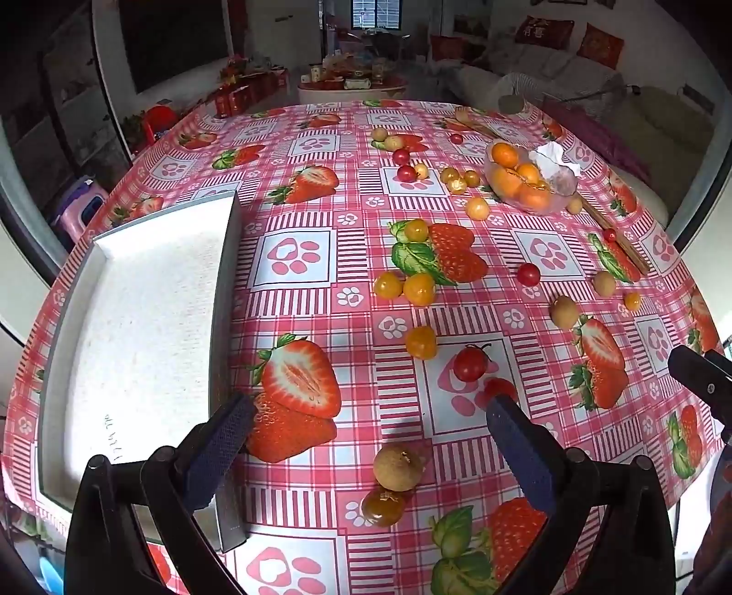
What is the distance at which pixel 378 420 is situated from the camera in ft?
0.54

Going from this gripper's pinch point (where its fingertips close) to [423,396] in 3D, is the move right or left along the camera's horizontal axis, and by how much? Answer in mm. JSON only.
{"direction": "right", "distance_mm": 35}

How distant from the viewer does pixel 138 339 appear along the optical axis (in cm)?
18.2

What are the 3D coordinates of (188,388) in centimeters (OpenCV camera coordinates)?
(-12.7, 5.3, 16.5)

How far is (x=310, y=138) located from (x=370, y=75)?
5.293 ft

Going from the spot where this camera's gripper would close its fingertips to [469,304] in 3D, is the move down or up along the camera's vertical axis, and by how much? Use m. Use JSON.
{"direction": "up", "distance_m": 0.041}

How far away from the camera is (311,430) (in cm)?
16.0

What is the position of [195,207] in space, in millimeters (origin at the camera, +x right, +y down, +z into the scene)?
(-177, -108, 235)

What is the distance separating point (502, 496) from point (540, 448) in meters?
0.10

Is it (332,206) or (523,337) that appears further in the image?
(332,206)

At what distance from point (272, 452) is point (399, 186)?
290 mm

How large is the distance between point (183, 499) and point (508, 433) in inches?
4.07

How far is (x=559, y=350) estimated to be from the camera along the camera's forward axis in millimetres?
188

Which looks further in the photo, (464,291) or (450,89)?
(450,89)

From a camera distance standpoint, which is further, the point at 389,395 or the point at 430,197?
the point at 430,197

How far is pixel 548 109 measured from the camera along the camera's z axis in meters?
0.83

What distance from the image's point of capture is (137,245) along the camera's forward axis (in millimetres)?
239

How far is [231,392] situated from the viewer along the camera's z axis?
0.17 m

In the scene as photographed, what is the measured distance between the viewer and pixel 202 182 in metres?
0.33

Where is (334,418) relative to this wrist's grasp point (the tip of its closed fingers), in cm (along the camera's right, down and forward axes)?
(-2.1, 3.0, 3.4)

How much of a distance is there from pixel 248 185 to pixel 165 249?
133 mm

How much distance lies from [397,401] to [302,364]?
68 millimetres

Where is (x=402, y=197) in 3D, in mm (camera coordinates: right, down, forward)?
(36, -125, 287)

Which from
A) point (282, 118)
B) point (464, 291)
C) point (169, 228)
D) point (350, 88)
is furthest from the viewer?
point (350, 88)

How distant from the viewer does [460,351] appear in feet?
0.58

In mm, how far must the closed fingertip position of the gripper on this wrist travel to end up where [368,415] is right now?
45

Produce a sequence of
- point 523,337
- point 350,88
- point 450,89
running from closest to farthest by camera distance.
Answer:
point 523,337, point 350,88, point 450,89
